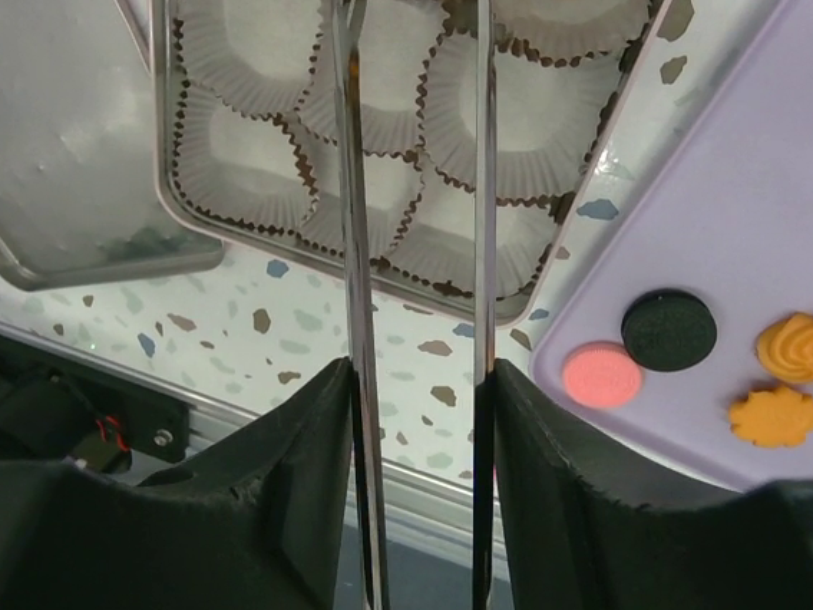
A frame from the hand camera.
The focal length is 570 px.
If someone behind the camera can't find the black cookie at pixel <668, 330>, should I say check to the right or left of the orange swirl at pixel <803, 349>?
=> left
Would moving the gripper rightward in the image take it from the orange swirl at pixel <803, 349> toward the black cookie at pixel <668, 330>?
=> no
